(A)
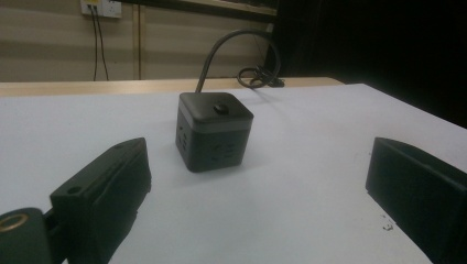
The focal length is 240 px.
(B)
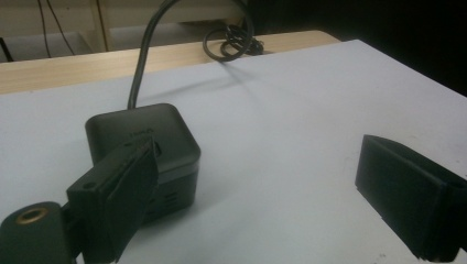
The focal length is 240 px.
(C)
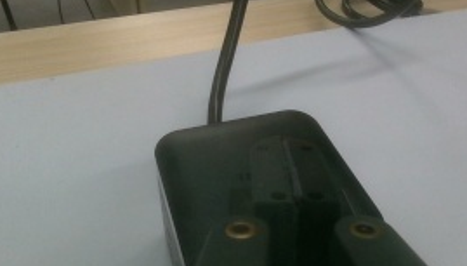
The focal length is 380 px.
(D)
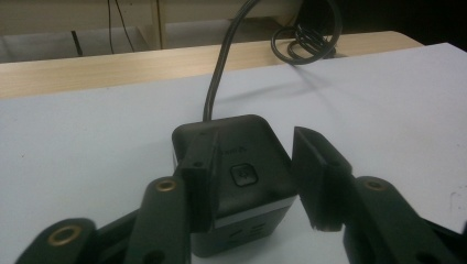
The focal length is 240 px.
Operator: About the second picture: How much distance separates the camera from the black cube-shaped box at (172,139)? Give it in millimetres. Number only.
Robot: 151
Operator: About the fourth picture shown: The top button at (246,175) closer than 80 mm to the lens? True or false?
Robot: False
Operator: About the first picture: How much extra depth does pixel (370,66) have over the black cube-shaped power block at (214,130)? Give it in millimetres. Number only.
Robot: 793
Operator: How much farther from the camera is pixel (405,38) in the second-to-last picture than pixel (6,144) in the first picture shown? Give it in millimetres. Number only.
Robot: 86
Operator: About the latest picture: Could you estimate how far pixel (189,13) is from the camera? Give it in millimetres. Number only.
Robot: 1328
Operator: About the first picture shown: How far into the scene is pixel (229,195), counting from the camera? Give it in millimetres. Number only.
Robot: 211
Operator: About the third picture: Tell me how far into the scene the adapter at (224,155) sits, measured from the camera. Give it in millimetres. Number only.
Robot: 122
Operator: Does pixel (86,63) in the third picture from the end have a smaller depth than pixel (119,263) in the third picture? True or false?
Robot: False
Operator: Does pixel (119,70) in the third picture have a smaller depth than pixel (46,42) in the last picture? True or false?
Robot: True
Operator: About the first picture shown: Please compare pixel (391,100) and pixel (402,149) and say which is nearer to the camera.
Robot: pixel (402,149)
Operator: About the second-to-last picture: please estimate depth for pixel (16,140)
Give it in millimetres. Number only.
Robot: 199
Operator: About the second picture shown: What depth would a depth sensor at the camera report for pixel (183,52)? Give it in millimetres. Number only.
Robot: 391
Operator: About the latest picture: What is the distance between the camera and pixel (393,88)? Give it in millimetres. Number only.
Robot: 313
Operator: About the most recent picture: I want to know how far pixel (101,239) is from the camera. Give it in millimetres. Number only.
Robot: 60
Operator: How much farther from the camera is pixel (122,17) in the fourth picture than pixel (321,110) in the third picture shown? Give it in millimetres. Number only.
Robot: 956
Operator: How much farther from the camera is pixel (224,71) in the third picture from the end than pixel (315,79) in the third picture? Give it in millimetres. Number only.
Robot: 81
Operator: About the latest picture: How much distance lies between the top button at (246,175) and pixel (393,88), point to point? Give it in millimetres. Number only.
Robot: 294
